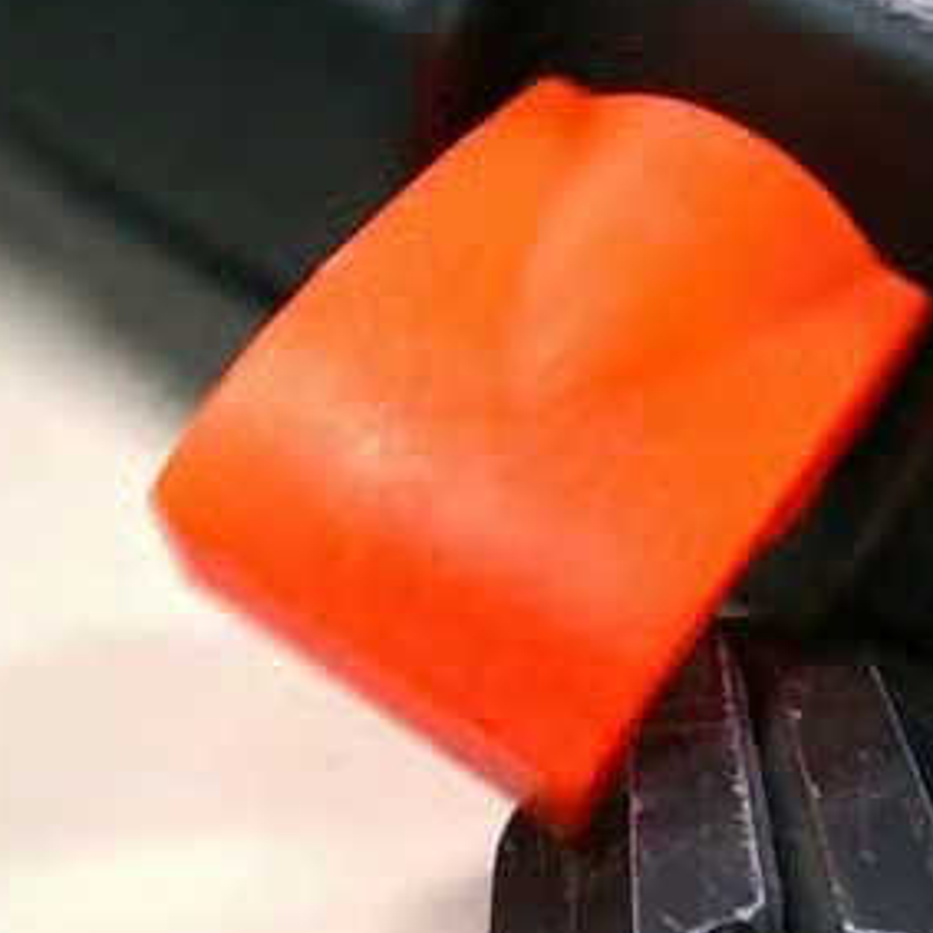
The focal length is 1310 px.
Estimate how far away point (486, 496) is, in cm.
6.8
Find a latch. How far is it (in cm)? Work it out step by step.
Location: (545, 482)
Endpoints: (339, 680), (744, 131)
Apparent size = √((744 - 339)² + (680 - 131)²) = 682 px
Physical size ≈ 3.9 cm
Depth = focal length · physical size / apparent size = 1310 · 3.9 / 682 = 7.5 cm
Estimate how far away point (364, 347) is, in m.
0.071
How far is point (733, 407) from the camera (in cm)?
7.2
